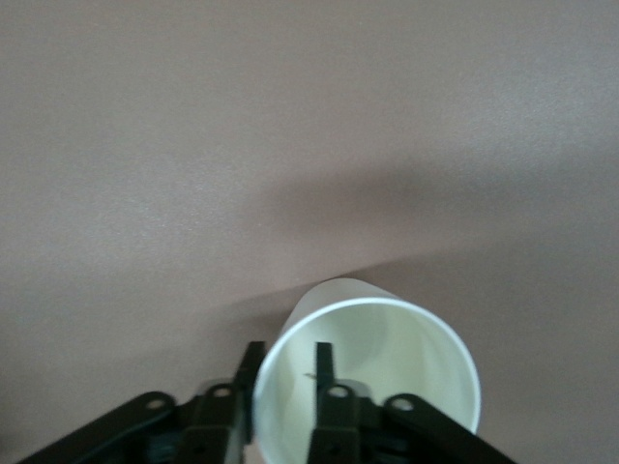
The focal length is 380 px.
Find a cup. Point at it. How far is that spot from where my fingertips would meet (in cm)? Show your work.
Where the fingertips would meet: pixel (289, 377), depth ≈ 16.4 cm
Cup: pixel (394, 347), depth ≈ 19.6 cm
Forward = object depth - fingertip depth = 19.6 - 16.4 = 3.2 cm
Right of the fingertips ≈ 5.3 cm
Down from the fingertips ≈ -0.4 cm
Total distance = √(forward² + right² + down²) = √(3.2² + 5.3² + (-0.4)²) = 6.2 cm
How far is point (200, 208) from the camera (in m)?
0.20
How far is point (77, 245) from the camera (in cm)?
20.2
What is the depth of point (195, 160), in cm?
19.8
